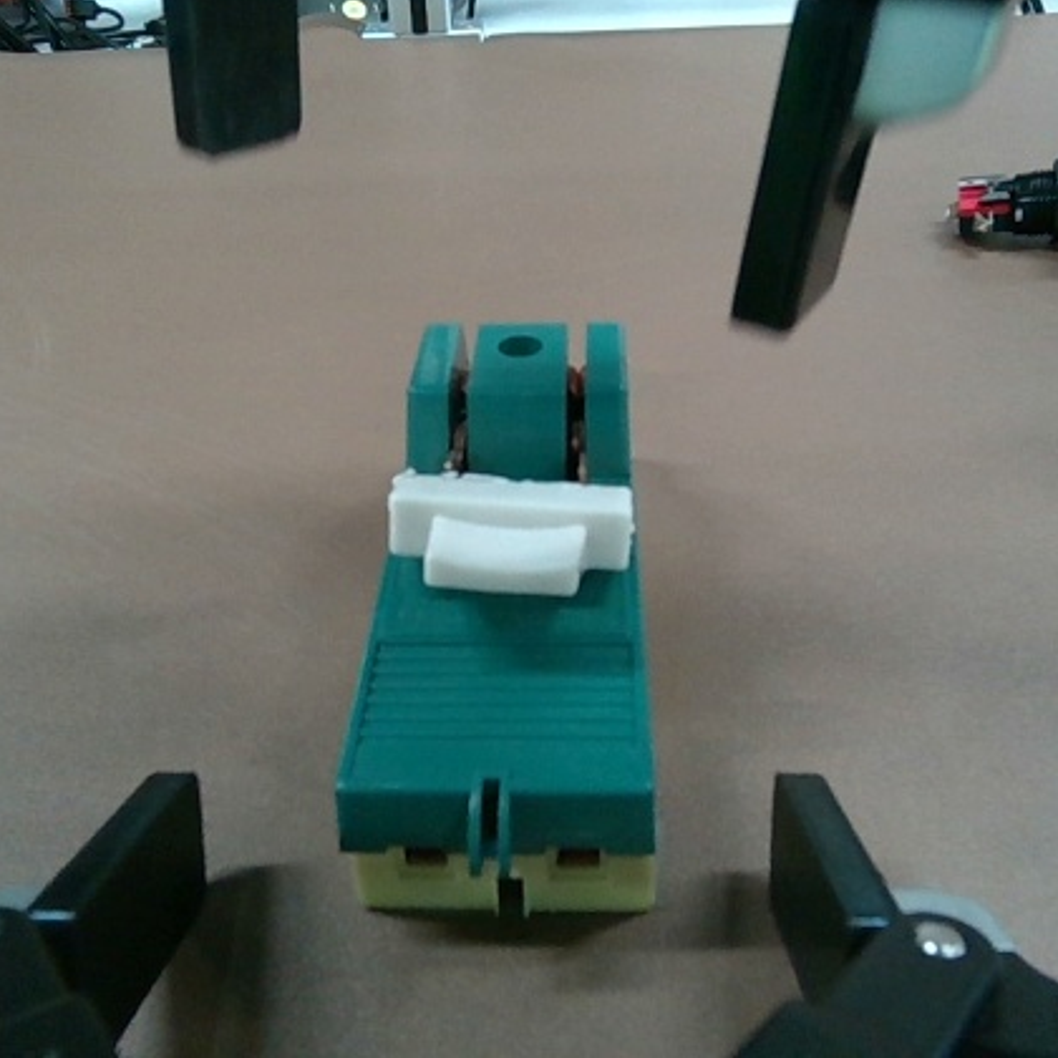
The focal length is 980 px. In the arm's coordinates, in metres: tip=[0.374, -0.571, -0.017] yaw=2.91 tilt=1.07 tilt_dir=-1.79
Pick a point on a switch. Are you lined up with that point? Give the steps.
Switch: pixel (502, 633)
Going straight down, the gripper lands at: (485, 833)
Gap right in the image ≈ 0.004 m
Gap up in the image ≈ 0.008 m
Image right, in the arm's axes = (cos(yaw), sin(yaw)) = (cos(2.91), sin(2.91)) = (-0.973, 0.230)
Image up, in the arm's axes = (-sin(yaw), cos(yaw)) = (-0.230, -0.973)
Move = gap right × image right + gap up × image up = 0.004 × (-0.973, 0.230) + 0.008 × (-0.230, -0.973) = (-0.006, -0.007) m
Goal = tip + move = (0.374, -0.571) + (-0.006, -0.007) = (0.368, -0.578) m
Distance to move = √((-0.006)² + (-0.007)²) = 0.009 m
Lined up (within 0.02 m)? 0.009 < 0.02, so yes
